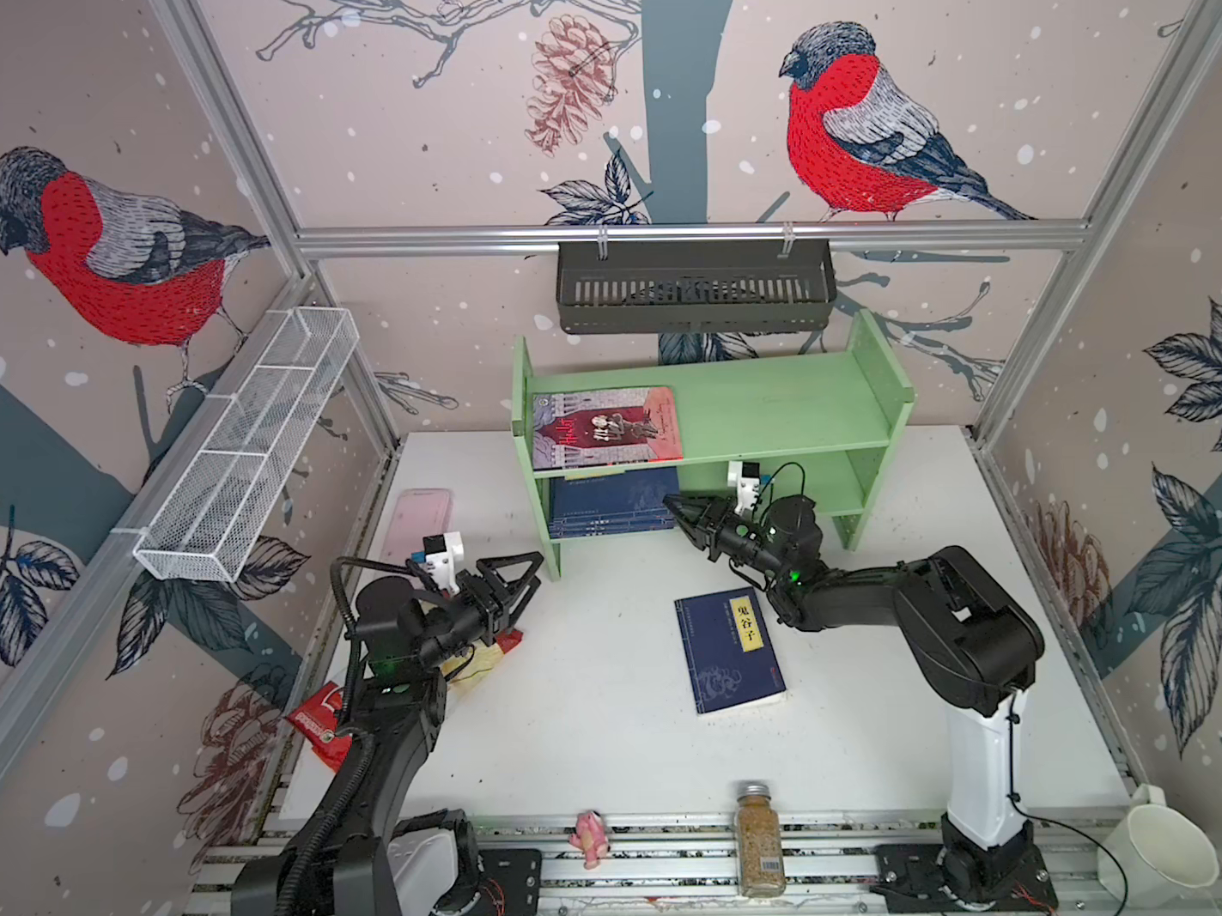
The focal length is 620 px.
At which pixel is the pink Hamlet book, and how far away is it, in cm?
(571, 427), 84.7 cm
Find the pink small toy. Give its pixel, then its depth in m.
(591, 837), 0.756 m
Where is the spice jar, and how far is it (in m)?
(759, 848), 0.724 m
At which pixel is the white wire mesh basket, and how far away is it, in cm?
(202, 530), 70.5 cm
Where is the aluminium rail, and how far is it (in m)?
(740, 870), 0.720 m
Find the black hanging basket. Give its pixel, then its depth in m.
(703, 286), 1.071 m
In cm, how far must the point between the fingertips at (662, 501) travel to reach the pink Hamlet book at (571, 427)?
16.9
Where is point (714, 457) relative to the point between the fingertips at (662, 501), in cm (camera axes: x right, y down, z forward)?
6.7, -6.1, -7.9
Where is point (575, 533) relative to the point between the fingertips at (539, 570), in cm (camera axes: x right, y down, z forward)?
3.1, -3.9, 11.8
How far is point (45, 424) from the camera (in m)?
0.59
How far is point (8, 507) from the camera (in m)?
0.56
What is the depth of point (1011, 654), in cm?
54.6
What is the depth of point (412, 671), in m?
0.65
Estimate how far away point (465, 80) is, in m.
0.81
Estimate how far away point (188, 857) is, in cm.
74.8
